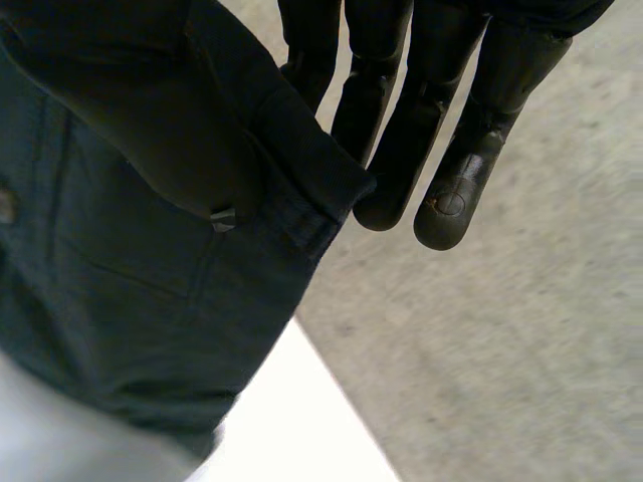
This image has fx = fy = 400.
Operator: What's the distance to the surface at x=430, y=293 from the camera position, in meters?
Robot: Around 0.656 meters.
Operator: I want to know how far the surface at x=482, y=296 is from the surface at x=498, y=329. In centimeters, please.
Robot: Around 5.6 centimeters.
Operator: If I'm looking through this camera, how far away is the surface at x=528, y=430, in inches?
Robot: Around 23.3 inches.
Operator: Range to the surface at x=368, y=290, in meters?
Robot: Around 0.699 meters.
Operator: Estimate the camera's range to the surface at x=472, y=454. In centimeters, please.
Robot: Around 62.2 centimeters.
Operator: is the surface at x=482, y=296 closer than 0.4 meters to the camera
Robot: No.
